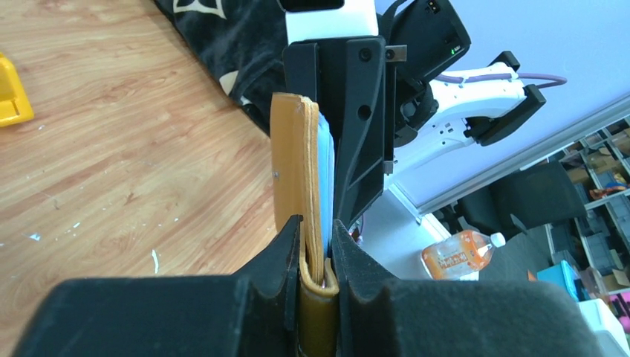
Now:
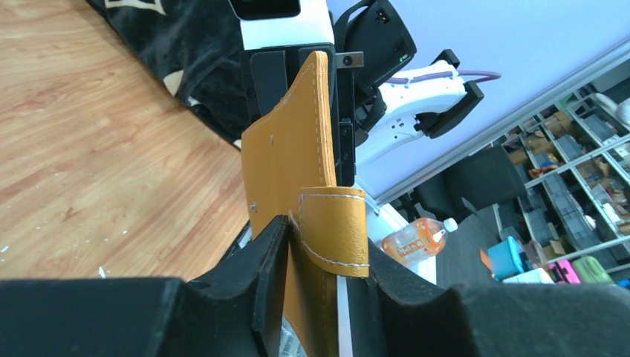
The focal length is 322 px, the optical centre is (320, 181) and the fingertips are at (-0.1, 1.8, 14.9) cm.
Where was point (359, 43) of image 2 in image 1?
[406, 35]
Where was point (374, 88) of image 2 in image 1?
[423, 82]
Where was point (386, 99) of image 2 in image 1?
[438, 97]
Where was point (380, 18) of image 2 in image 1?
[429, 8]
